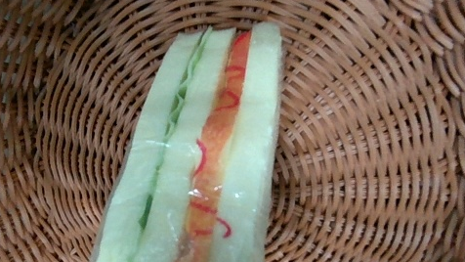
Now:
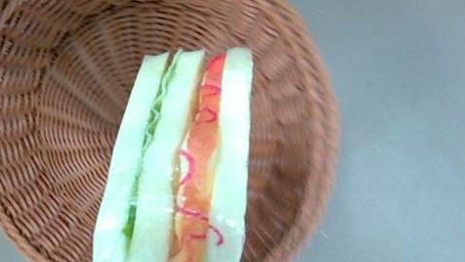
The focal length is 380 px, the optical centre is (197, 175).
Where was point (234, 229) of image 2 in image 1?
moved
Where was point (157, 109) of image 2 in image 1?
moved
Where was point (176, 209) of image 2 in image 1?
moved
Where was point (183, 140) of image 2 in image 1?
moved
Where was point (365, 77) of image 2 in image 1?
out of view
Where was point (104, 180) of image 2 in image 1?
hidden
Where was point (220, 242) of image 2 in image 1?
moved
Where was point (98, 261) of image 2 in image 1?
moved
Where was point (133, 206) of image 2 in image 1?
moved
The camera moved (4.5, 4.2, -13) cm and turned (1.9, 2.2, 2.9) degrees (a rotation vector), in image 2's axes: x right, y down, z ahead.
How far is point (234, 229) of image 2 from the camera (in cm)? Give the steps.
In image 1: it moved, so can't triangulate
Depth by eye ≈ 12.2 cm
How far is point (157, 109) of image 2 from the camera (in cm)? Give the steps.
In image 1: it moved, so can't triangulate
Depth by eye ≈ 14.9 cm
